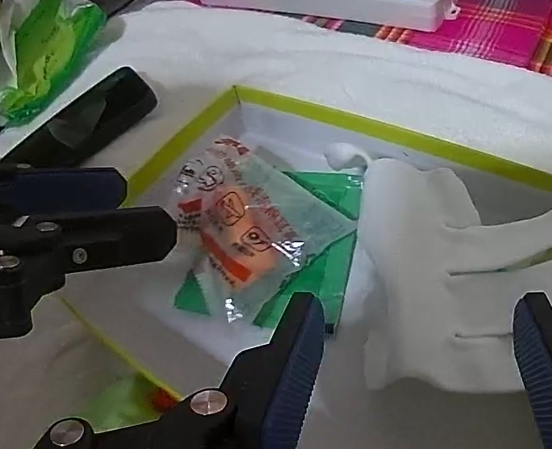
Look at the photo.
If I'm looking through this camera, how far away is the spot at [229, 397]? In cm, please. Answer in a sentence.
Seen from the camera, the spot at [229, 397] lies at a depth of 8.7 centimetres.

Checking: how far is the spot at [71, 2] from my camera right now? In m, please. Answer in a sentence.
From the lens, the spot at [71, 2] is about 0.396 metres away.

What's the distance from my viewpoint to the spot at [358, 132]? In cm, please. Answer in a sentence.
The spot at [358, 132] appears at a camera distance of 24.0 centimetres.

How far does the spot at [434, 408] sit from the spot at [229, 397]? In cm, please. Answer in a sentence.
The distance of the spot at [229, 397] from the spot at [434, 408] is about 11.0 centimetres.

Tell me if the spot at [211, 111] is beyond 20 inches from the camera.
Nope.

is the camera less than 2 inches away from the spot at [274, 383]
Nope.

